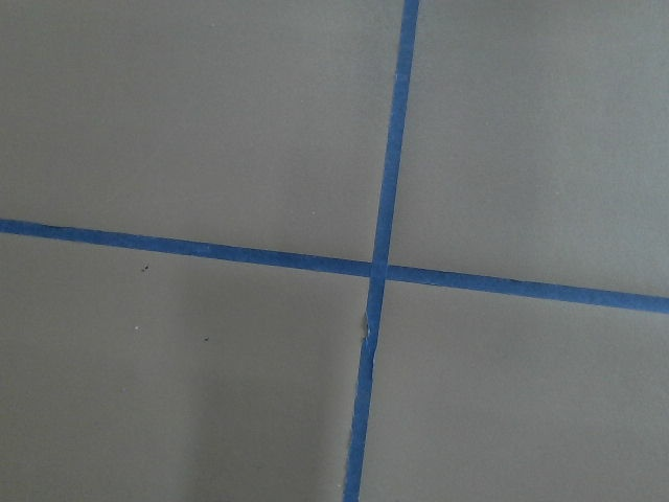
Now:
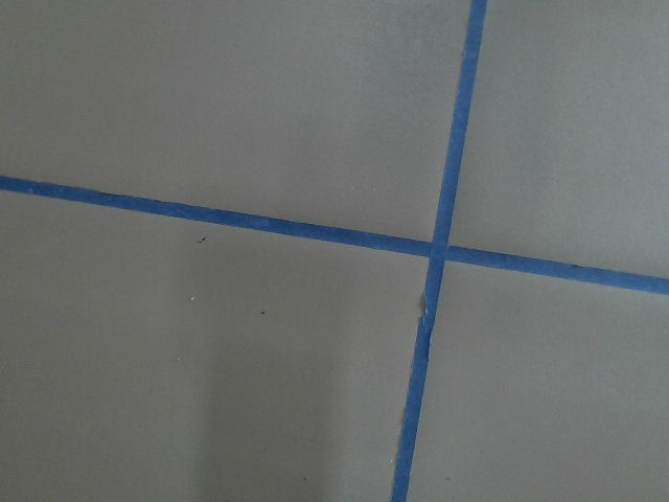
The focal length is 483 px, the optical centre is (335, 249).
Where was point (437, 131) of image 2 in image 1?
[372, 152]
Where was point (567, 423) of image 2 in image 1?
[513, 440]
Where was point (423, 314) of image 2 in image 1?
[366, 334]
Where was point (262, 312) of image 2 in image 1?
[207, 338]
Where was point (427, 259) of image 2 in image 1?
[367, 280]
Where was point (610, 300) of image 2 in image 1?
[551, 314]
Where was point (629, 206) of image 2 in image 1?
[564, 220]
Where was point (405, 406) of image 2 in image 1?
[351, 428]
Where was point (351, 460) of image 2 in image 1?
[299, 486]
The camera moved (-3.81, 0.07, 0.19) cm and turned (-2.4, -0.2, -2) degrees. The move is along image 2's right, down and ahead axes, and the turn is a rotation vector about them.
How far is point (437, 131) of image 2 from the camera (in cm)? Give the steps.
Same point in image 1: (372, 152)
Lens distortion: small
With the camera's turn undone = (372, 152) rotated by (2.4, 0.2, 2) degrees = (378, 132)
Parallax in x = 378 - 437 = -59 px
Pixels from centre = 378 - 335 = 43 px
Depth = (focal length * move right - pixels from centre * move ahead) / parallax = (483 * (-3.81) - 43 * 0.19) / (-59) = (-1840.23 - 8.17) / (-59) = -1848.4 / (-59) = 31.3 cm
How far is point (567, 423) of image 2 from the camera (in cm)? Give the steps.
Same point in image 1: (513, 440)
Lens distortion: small
With the camera's turn undone = (513, 440) rotated by (2.4, 0.2, 2) degrees = (506, 423)
Parallax in x = 506 - 567 = -61 px
Pixels from centre = 506 - 335 = 171 px
Depth = (focal length * move right - pixels from centre * move ahead) / parallax = (483 * (-3.81) - 171 * 0.19) / (-61) = (-1840.23 - 32.49) / (-61) = -1872.72 / (-61) = 30.7 cm
